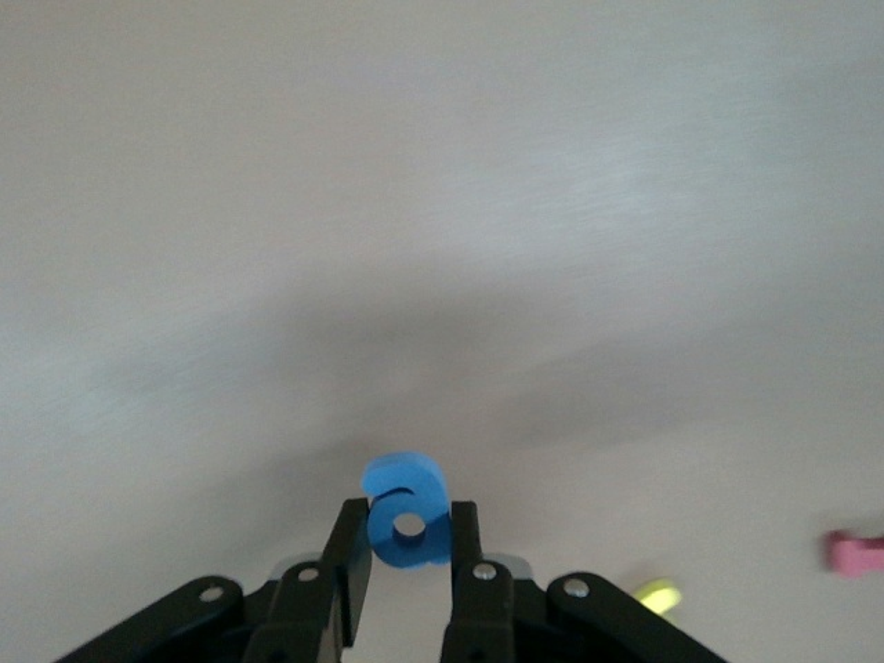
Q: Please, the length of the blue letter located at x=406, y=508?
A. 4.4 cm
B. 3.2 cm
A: B
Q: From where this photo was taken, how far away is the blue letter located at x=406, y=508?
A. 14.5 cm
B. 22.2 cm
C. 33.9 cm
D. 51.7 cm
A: A
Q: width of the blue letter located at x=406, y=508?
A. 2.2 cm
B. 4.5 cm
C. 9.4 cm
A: A
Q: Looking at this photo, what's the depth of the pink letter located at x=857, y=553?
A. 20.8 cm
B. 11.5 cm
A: A
